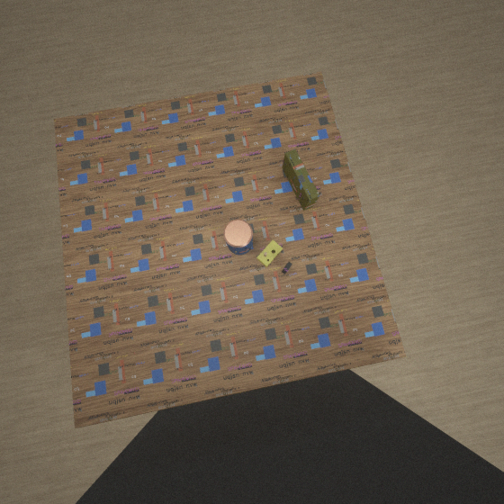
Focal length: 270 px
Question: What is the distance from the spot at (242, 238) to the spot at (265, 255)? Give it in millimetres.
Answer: 90 millimeters

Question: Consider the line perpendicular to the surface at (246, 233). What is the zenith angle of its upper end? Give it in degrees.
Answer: 2°

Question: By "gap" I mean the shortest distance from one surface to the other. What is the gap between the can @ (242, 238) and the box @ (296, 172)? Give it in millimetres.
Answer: 174 millimeters

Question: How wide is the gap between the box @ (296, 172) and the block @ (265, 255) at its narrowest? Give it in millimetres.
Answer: 132 millimeters

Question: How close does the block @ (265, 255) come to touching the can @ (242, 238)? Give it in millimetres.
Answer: 30 millimeters

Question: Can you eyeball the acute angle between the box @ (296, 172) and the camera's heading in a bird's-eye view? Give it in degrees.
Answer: 23°

